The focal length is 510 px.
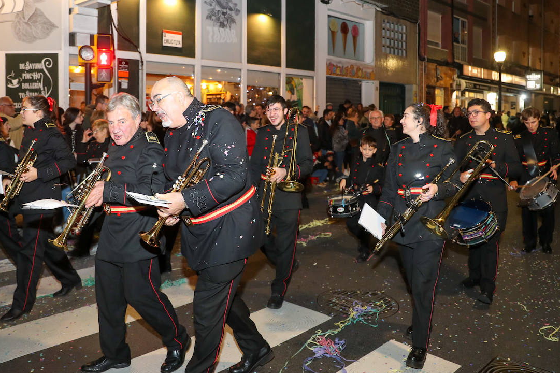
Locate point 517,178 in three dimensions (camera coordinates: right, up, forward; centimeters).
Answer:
(271, 9, 591)

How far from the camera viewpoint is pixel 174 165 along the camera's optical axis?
11.2 ft

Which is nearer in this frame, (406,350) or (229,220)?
(229,220)

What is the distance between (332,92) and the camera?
72.1 ft

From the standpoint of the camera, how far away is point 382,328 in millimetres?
4968

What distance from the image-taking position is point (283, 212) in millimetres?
5493

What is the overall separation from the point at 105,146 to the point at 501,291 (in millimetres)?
5650

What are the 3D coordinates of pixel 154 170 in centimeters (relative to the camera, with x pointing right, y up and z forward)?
(-93, 12, 371)

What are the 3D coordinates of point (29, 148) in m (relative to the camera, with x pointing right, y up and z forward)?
(-2.50, 0.38, 4.97)

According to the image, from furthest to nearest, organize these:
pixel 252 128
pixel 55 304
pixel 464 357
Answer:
pixel 252 128, pixel 55 304, pixel 464 357

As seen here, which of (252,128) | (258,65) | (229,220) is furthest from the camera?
(258,65)

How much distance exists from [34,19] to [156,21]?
11.2 ft

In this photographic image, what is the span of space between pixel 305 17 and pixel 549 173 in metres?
14.5

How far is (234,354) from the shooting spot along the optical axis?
14.3 feet

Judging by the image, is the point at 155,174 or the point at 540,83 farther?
the point at 540,83

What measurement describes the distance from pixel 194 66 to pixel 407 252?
13.5m

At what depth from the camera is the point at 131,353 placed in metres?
4.33

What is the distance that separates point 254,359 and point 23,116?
329 cm

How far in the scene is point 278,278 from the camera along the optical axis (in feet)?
18.0

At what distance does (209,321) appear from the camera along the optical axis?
3.36m

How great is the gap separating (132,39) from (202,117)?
1245 centimetres

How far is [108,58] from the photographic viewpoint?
484 inches

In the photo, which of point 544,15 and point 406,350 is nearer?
point 406,350
